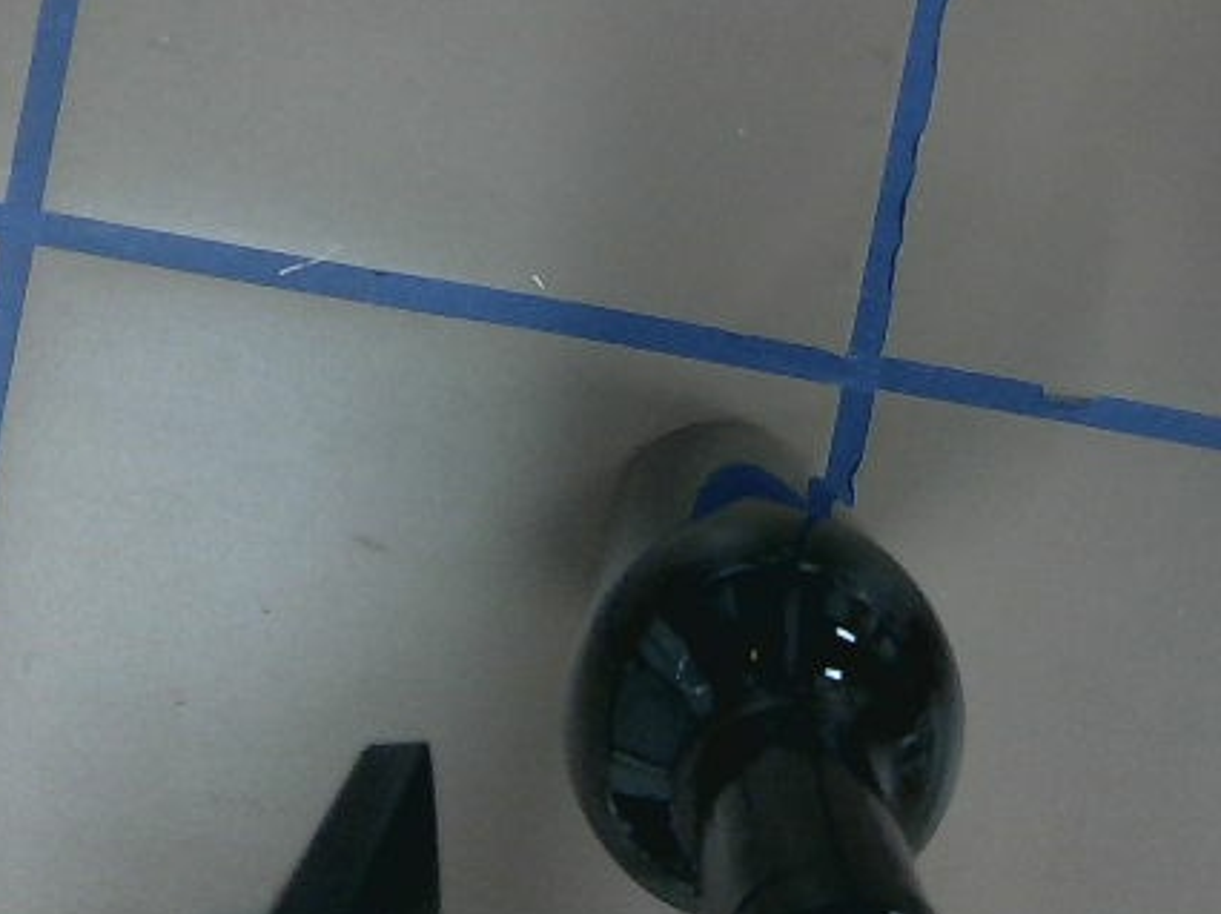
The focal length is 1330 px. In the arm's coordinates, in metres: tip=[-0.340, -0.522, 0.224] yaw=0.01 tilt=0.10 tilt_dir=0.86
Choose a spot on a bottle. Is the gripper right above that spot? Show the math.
Bottle: at (766, 689)
Where the gripper would land: (777, 630)
Offset right in the picture ≈ -0.002 m
Offset up in the picture ≈ -0.008 m
Picture right, in the arm's axes = (cos(yaw), sin(yaw)) = (cos(0.01), sin(0.01)) = (1.000, 0.010)
Picture up, in the arm's axes = (-sin(yaw), cos(yaw)) = (-0.010, 1.000)
Move = offset right · picture right + offset up · picture up = -0.002 · (1.000, 0.010) + (-0.008) · (-0.010, 1.000) = (-0.002, -0.008) m
New position = tip + move = (-0.340, -0.522) + (-0.002, -0.008) = (-0.342, -0.530) m
Distance to move = √((-0.002)² + (-0.008)²) = 0.008 m
Lined up (within 0.02 m)? 0.008 < 0.02, so yes
